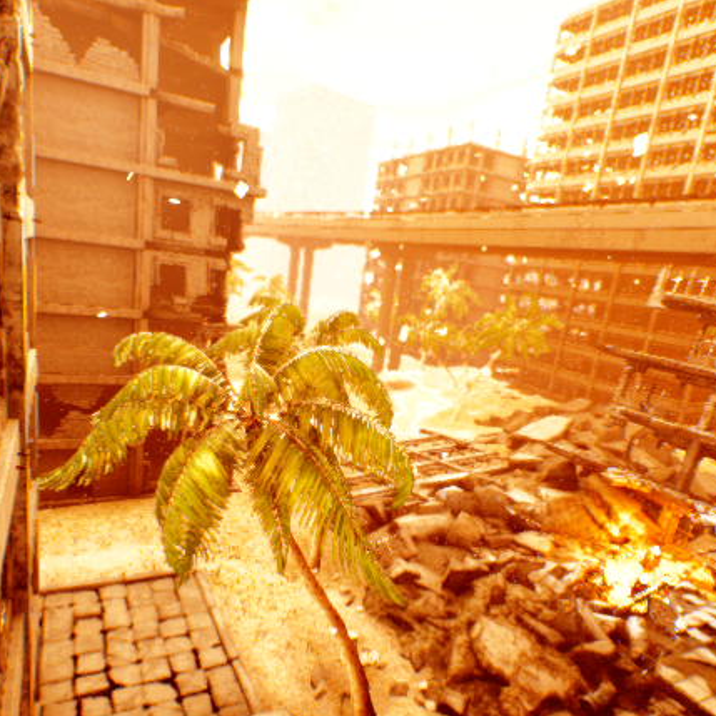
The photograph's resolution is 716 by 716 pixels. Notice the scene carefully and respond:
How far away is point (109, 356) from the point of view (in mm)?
24491

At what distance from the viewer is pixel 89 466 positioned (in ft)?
39.8

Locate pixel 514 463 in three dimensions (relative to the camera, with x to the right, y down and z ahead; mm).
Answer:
(9476, 6521, 32362)

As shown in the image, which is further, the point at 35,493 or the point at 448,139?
the point at 448,139

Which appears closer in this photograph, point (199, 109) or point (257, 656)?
point (257, 656)

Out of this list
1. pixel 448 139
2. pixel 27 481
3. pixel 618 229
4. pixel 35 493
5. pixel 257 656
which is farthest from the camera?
pixel 448 139

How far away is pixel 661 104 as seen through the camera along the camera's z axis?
53996mm

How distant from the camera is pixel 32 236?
394 inches

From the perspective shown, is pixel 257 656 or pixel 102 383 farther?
pixel 102 383

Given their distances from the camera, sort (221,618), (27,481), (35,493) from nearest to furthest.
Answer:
(27,481), (35,493), (221,618)

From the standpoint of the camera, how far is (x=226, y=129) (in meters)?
28.9

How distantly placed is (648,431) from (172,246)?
37931mm

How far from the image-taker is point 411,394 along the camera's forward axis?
68655mm

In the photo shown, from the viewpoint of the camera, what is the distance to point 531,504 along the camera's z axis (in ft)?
89.4

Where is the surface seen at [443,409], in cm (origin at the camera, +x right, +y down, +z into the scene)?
(960, 616, 6094)

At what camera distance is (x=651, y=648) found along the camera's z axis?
57.5 feet

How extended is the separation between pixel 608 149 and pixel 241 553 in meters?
56.3

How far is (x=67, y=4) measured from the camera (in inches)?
884

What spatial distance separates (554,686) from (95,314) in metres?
22.5

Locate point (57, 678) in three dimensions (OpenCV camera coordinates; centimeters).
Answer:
(-832, 889, 1382)

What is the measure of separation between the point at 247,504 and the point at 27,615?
2002 cm

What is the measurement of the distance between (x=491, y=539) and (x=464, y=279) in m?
60.7

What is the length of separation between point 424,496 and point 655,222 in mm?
25002
